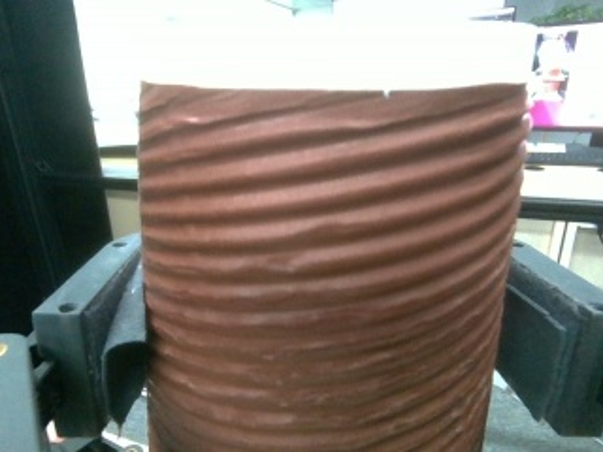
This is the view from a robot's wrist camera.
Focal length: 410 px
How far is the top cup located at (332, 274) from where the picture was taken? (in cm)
It's 5.5 cm away.
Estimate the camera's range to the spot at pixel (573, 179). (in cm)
It's 119.0 cm away.
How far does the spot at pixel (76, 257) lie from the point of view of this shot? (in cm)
The camera is 130.8 cm from the spot at pixel (76, 257).
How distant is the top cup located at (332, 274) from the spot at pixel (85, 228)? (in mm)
They're about 1384 mm apart.
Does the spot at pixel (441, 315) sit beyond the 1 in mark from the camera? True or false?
true
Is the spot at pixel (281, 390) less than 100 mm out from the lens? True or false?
true
